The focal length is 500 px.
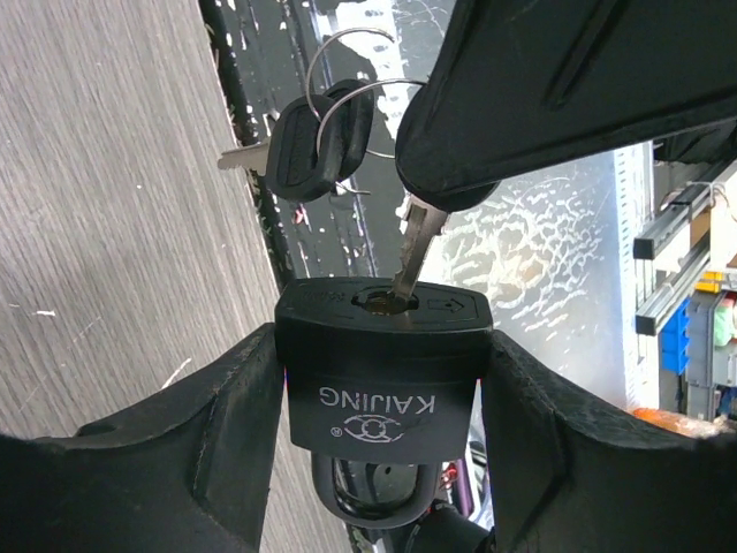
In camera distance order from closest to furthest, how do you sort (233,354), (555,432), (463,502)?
(555,432)
(233,354)
(463,502)

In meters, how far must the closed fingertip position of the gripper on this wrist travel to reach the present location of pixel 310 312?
0.032

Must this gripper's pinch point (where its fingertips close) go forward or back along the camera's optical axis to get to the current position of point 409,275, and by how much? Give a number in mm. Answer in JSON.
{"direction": "back", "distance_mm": 23}

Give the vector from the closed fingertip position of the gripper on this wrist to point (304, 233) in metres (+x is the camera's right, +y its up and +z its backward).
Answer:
(-0.043, 0.046, -0.165)

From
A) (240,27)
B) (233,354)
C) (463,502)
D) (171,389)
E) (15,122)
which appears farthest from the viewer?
(463,502)

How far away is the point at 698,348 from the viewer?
322.5cm

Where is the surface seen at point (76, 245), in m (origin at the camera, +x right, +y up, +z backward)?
(-0.135, 0.014, -0.233)

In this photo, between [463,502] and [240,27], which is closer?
[240,27]

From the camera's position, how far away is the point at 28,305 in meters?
0.223

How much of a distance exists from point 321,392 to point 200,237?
171mm

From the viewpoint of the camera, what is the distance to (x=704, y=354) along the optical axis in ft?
10.536

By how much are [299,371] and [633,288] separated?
2.179 ft

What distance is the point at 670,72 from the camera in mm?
75

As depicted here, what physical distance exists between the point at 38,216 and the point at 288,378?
6.42 inches

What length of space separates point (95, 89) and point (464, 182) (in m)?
0.204

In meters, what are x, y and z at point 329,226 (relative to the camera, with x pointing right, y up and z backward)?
(-0.025, 0.033, -0.326)

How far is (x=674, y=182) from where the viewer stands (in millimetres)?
770

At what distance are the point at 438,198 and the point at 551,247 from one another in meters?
0.434

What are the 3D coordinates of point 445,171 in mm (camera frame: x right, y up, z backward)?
(16, 22, -106)

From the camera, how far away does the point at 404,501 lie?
5.61 inches

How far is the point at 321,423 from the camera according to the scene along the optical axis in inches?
5.22

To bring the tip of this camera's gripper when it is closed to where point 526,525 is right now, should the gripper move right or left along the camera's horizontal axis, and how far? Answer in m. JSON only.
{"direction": "right", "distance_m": 0.026}

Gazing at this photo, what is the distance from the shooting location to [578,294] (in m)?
0.561

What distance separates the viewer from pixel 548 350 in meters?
0.531

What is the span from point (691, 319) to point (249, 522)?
12.389ft

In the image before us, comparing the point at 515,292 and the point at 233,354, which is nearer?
the point at 233,354

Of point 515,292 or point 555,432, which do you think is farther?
point 515,292
